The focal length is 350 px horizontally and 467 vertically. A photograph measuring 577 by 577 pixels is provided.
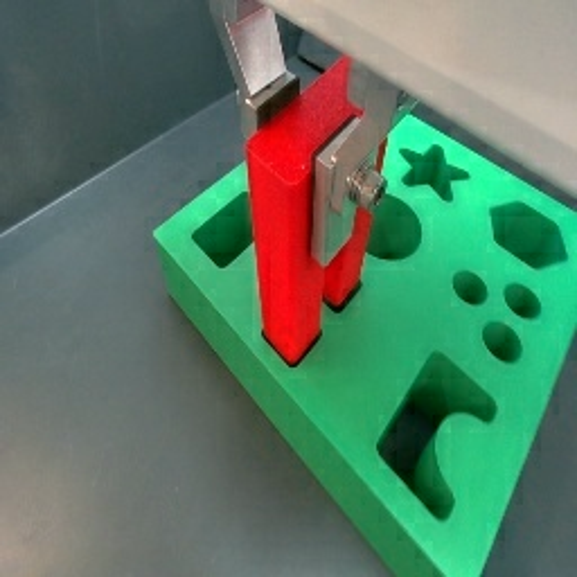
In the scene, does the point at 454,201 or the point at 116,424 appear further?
the point at 454,201

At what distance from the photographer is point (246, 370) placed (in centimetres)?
21.9

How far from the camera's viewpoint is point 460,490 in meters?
0.16

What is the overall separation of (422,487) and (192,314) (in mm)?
167

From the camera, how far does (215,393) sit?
0.24 m

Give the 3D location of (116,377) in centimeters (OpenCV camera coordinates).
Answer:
(-11.5, 4.7, 24.3)

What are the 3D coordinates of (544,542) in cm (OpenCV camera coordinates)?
(14.9, 10.8, 19.9)

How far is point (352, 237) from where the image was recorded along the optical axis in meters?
0.18

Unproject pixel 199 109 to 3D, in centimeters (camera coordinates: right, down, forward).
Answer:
(-9.6, -15.6, 40.6)

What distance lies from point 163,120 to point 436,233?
29.2cm

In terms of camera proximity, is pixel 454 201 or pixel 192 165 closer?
pixel 454 201

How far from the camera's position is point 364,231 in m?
0.18

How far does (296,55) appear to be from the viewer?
0.48 metres

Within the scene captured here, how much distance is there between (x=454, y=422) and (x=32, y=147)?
0.36 meters

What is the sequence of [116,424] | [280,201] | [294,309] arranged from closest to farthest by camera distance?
[280,201] < [294,309] < [116,424]

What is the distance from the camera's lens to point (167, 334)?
261 millimetres

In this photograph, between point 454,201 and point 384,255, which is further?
point 384,255

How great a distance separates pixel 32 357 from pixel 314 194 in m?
0.24

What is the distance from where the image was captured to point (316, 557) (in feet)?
0.63

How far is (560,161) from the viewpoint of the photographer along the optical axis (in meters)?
0.06

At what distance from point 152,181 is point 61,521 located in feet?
0.76

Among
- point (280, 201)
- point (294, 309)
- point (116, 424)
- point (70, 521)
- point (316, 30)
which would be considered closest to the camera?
point (316, 30)

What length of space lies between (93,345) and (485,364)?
25.8 centimetres
